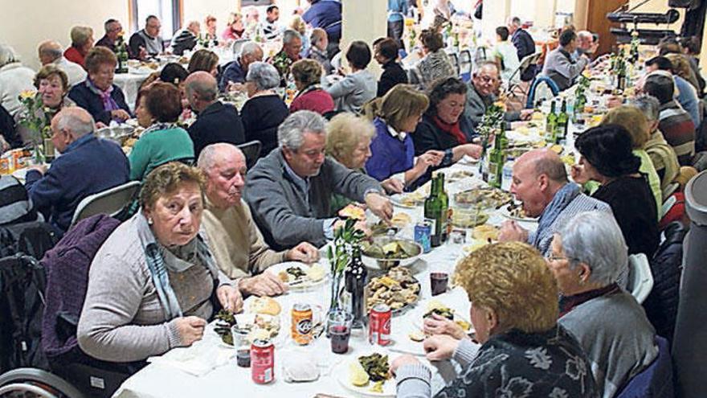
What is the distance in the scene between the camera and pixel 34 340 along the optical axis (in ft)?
8.86

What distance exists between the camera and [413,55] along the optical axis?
9.46m

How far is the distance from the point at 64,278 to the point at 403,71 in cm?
485

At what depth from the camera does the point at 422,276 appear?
2.87 meters

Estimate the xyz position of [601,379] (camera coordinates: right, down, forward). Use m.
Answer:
(0.68, 0.49, 2.10)

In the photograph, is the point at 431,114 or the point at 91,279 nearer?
the point at 91,279

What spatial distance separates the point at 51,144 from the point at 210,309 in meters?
2.27

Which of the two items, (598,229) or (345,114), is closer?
(598,229)

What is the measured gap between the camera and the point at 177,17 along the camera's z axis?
10.8 m

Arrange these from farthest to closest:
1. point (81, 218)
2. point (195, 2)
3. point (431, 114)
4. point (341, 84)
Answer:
point (195, 2)
point (341, 84)
point (431, 114)
point (81, 218)

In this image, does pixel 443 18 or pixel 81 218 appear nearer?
pixel 81 218

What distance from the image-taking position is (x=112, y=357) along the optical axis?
232 centimetres

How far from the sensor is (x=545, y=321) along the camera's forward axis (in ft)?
5.71

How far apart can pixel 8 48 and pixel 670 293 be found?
5.48m

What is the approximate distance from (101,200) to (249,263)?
744mm

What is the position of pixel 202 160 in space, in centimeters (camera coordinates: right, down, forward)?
(-59, -15, 301)

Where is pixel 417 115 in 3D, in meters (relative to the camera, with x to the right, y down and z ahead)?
(0.36, -0.48, 4.37)

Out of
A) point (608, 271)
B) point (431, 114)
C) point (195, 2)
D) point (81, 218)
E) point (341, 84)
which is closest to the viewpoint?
point (608, 271)

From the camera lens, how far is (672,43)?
8.05 m

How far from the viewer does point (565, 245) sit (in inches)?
87.4

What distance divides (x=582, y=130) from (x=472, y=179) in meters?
1.82

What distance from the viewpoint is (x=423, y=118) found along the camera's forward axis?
16.3ft

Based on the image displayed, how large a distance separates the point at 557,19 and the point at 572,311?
11.3m
